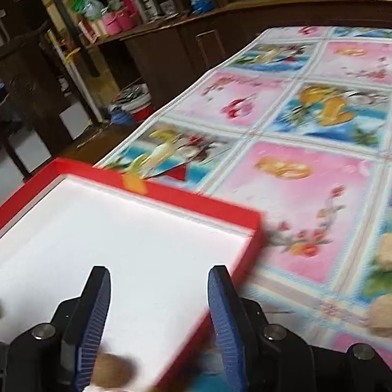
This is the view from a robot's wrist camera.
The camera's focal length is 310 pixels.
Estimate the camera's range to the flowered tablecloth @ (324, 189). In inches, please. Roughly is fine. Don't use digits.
nine inches

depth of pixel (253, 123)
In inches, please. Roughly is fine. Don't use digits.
thirteen inches

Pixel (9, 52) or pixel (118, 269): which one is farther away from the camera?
pixel (9, 52)

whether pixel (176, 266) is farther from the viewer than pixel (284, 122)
no

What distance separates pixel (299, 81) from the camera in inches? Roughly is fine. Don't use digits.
fifteen inches

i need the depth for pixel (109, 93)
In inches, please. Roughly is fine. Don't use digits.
eighty-three inches

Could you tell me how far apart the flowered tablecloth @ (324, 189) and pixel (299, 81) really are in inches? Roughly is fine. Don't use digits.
nine inches

